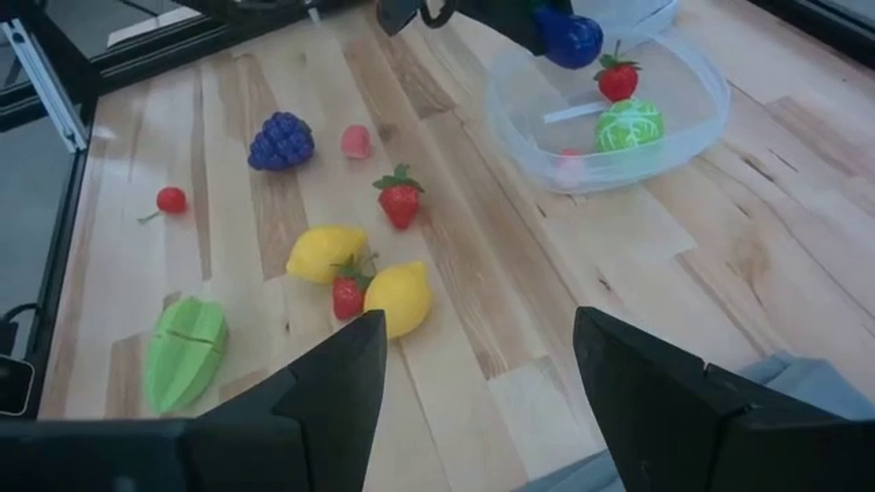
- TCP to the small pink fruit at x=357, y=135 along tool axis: 329 mm
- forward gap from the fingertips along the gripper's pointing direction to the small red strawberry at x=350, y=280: 188 mm
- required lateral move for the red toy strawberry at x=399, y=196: left
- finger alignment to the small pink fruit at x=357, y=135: left by 87 mm, up by 9 mm
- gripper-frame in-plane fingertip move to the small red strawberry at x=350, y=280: left by 73 mm, down by 75 mm
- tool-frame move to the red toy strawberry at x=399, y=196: left by 42 mm, down by 29 mm, forward by 248 mm
